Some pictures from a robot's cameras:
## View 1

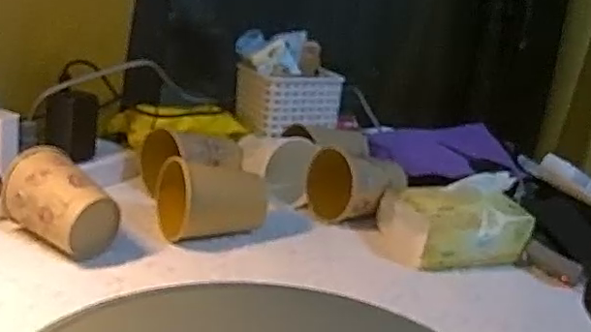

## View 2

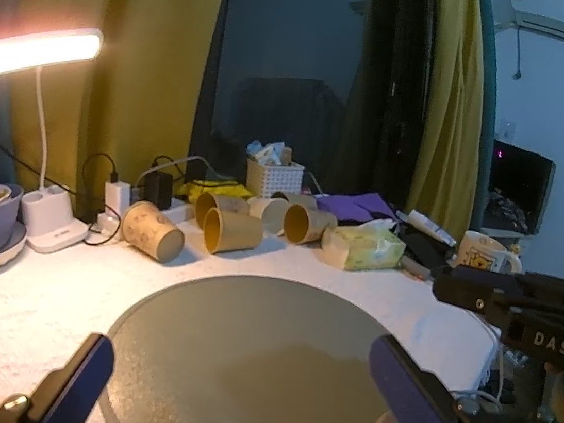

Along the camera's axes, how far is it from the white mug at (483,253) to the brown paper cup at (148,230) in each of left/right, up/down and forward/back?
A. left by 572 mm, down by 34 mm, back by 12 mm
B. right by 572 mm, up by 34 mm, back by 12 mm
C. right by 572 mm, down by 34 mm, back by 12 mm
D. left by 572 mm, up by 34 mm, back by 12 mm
D
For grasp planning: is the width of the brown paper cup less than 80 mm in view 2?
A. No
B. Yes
B
